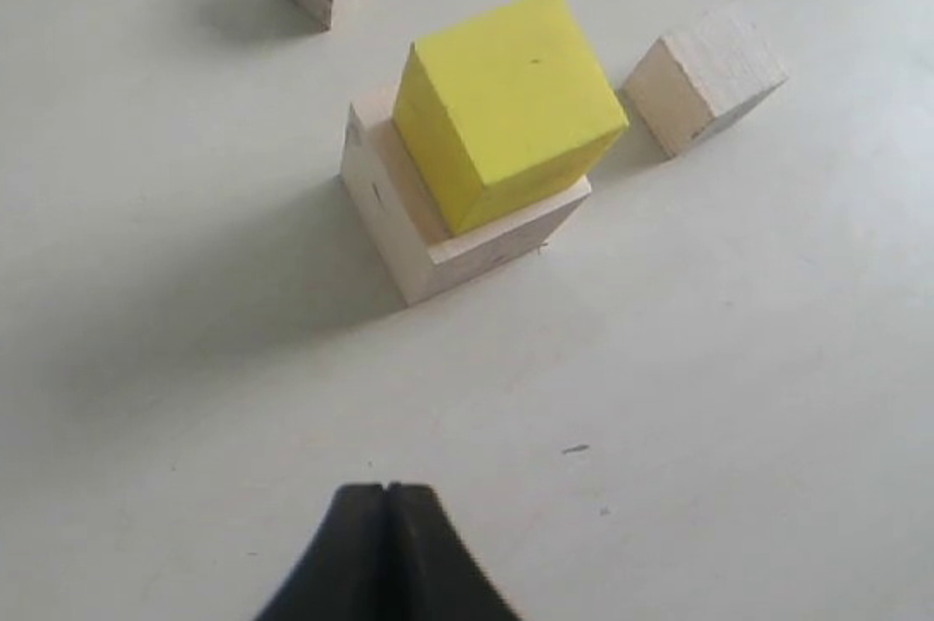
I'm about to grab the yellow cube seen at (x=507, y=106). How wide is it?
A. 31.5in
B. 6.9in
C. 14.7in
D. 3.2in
D. 3.2in
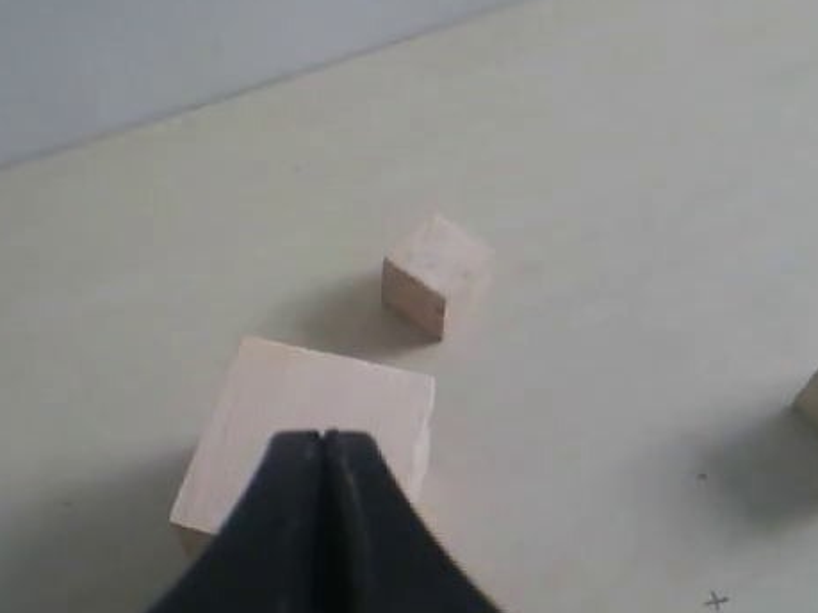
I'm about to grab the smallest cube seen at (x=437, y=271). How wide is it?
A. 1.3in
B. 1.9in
B. 1.9in
